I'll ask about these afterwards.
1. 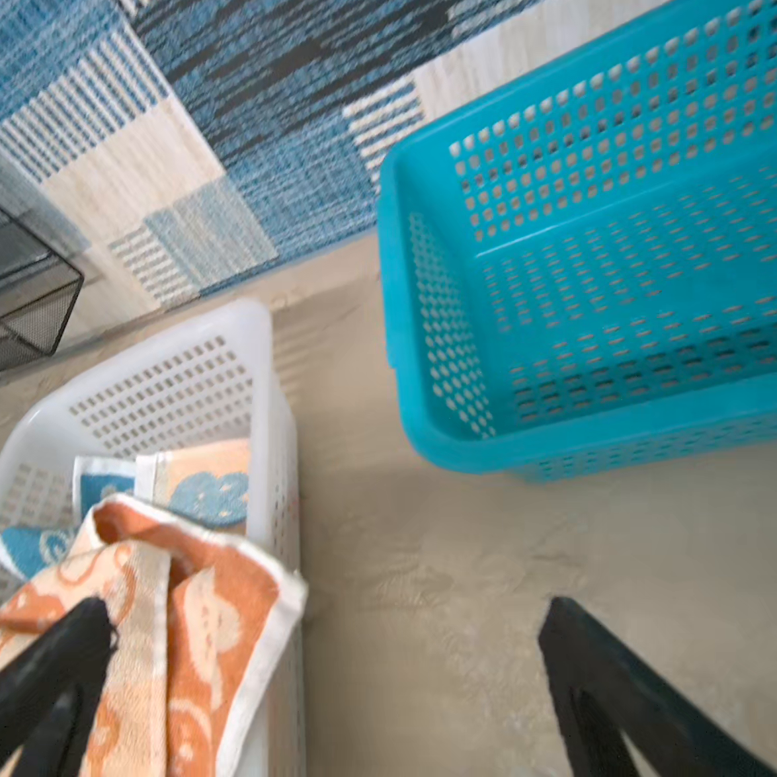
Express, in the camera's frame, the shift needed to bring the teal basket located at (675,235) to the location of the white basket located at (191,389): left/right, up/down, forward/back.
350 millimeters to the left, then 100 millimeters down, then 71 millimeters forward.
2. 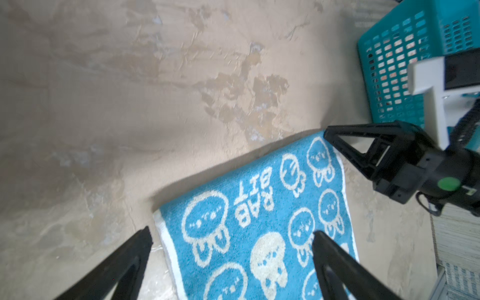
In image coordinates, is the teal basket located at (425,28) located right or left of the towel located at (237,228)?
Right.
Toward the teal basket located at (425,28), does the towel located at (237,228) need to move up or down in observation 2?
Up.
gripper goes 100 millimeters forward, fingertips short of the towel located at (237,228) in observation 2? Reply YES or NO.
NO.
